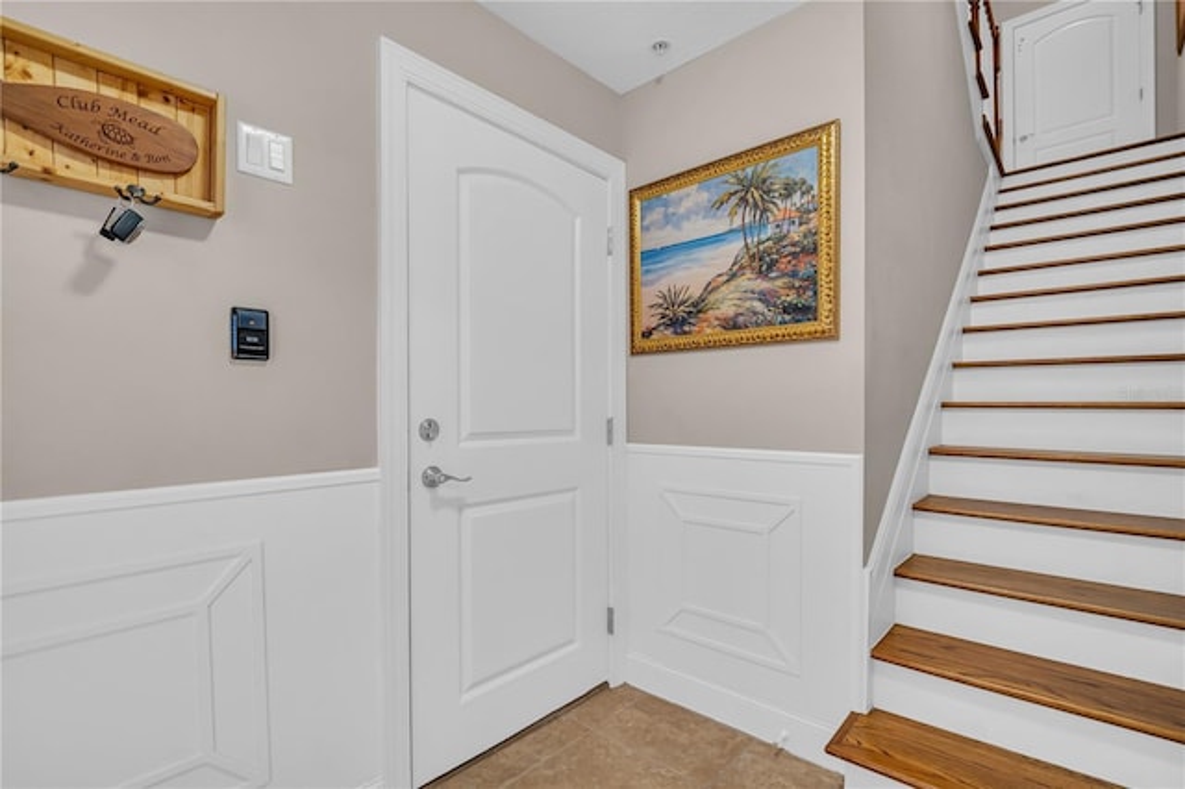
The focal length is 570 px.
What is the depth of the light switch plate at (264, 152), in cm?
136.0
